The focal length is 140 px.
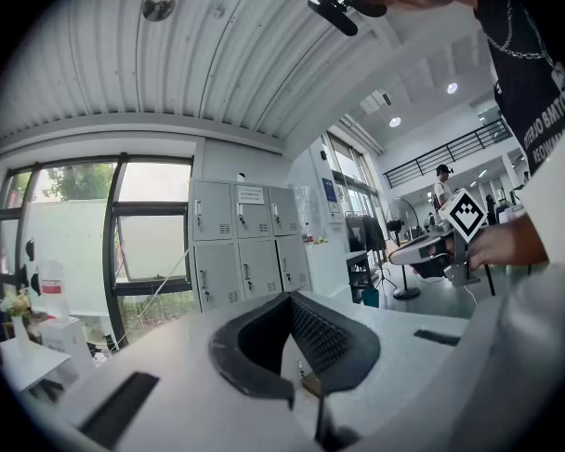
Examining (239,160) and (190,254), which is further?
(239,160)

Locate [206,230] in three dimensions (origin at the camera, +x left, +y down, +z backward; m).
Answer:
(0.500, 0.028, -0.870)

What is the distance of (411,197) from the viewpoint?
445.9 cm

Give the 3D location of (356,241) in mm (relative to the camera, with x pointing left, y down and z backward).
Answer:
(-1390, 293, -2450)

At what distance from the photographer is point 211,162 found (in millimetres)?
1450

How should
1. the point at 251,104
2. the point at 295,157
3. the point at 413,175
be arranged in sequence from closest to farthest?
the point at 251,104 < the point at 295,157 < the point at 413,175

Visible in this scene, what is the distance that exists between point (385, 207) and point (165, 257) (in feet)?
21.108

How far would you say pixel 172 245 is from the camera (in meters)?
1.351

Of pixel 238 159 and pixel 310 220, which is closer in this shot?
pixel 310 220

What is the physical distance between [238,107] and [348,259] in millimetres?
2336

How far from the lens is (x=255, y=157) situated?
1.802m

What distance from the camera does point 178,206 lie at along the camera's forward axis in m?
1.415

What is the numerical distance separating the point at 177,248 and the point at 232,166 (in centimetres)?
116.3

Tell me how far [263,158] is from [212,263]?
1616 mm

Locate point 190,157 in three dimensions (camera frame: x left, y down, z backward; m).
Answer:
(1.240, -0.917, -1.605)

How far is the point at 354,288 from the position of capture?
7.374 feet

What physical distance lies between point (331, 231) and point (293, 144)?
58.83 inches

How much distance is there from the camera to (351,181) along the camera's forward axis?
379.6 centimetres

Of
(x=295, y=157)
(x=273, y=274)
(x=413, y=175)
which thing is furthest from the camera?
(x=413, y=175)

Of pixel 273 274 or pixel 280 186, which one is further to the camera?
pixel 280 186

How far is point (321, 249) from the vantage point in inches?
51.24

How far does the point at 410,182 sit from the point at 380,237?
4489 millimetres

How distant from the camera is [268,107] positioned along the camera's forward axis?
142.9 centimetres
